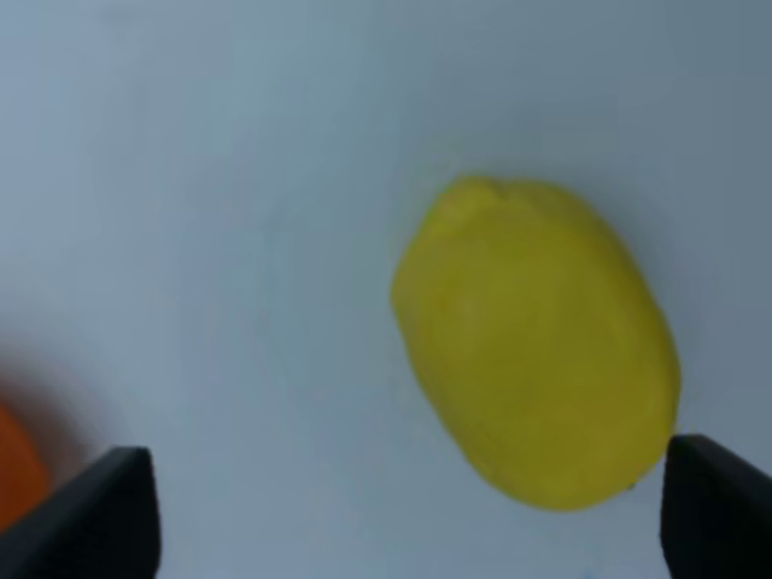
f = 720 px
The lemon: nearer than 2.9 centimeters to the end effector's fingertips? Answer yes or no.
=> no
